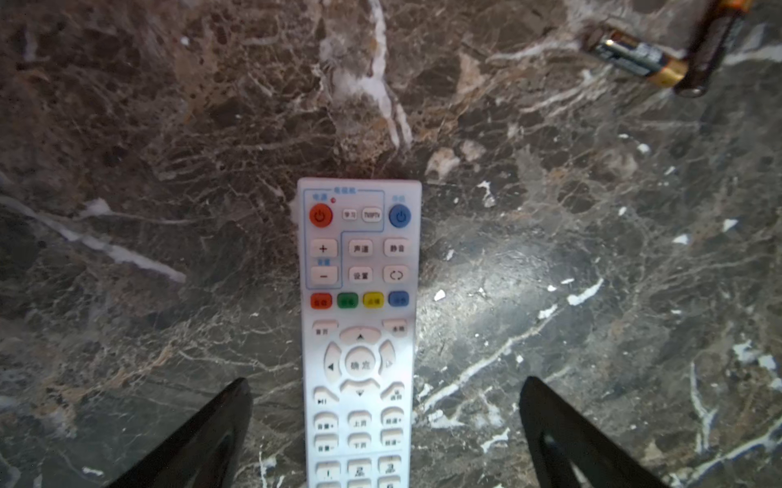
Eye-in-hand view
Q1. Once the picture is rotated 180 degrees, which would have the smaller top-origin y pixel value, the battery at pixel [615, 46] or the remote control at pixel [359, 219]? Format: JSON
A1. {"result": "the remote control"}

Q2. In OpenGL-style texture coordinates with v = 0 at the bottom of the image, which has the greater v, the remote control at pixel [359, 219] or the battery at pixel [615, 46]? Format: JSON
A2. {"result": "the battery"}

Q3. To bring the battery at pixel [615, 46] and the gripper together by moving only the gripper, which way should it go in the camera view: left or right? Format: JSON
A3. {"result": "right"}

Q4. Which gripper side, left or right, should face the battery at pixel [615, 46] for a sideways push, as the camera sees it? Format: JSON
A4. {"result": "right"}

